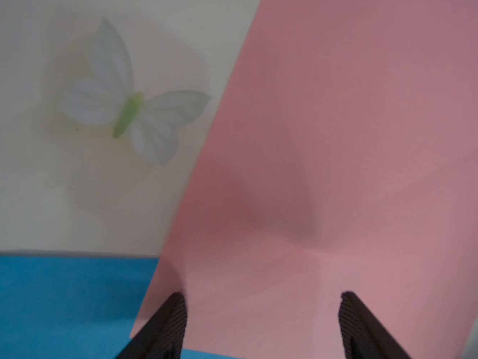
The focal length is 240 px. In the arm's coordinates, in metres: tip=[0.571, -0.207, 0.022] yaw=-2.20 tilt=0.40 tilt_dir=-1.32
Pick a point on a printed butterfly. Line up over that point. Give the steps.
Printed butterfly: at (102, 101)
Spot straight below the gripper: (259, 285)
Offset right in the image ~ -0.054 m
Offset up in the image ~ 0.074 m
Image right, in the arm's axes = (cos(yaw), sin(yaw)) = (cos(-2.20), sin(-2.20)) = (-0.589, -0.808)
Image up, in the arm's axes = (-sin(yaw), cos(yaw)) = (0.808, -0.589)
Move = offset right * image right + offset up * image up = -0.054 * (-0.589, -0.808) + 0.074 * (0.808, -0.589) = (0.092, 0.000) m
New position = tip + move = (0.571, -0.207) + (0.092, 0.000) = (0.663, -0.207) m
Length of the move = sqrt(0.092**2 + 0.000**2) = 0.092 m
Already lined up (within 0.02 m)? 0.092 >= 0.02, so no
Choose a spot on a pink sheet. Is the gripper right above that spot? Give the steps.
Pink sheet: at (389, 119)
Spot straight below the gripper: (259, 285)
Offset right in the image ~ 0.065 m
Offset up in the image ~ 0.068 m
Image right, in the arm's axes = (cos(yaw), sin(yaw)) = (cos(-2.20), sin(-2.20)) = (-0.589, -0.808)
Image up, in the arm's axes = (-sin(yaw), cos(yaw)) = (0.808, -0.589)
Move = offset right * image right + offset up * image up = 0.065 * (-0.589, -0.808) + 0.068 * (0.808, -0.589) = (0.017, -0.093) m
New position = tip + move = (0.571, -0.207) + (0.017, -0.093) = (0.588, -0.300) m
Length of the move = sqrt(0.017**2 + (-0.093)**2) = 0.095 m
Lined up (within 0.02 m)? 0.095 >= 0.02, so no
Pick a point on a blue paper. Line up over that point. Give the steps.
Blue paper: at (32, 319)
Spot straight below the gripper: (259, 285)
Offset right in the image ~ -0.083 m
Offset up in the image ~ 0.003 m
Image right, in the arm's axes = (cos(yaw), sin(yaw)) = (cos(-2.20), sin(-2.20)) = (-0.589, -0.808)
Image up, in the arm's axes = (-sin(yaw), cos(yaw)) = (0.808, -0.589)
Move = offset right * image right + offset up * image up = -0.083 * (-0.589, -0.808) + 0.003 * (0.808, -0.589) = (0.051, 0.065) m
New position = tip + move = (0.571, -0.207) + (0.051, 0.065) = (0.622, -0.142) m
Length of the move = sqrt(0.051**2 + 0.065**2) = 0.083 m
Already lined up (within 0.02 m)? 0.083 >= 0.02, so no
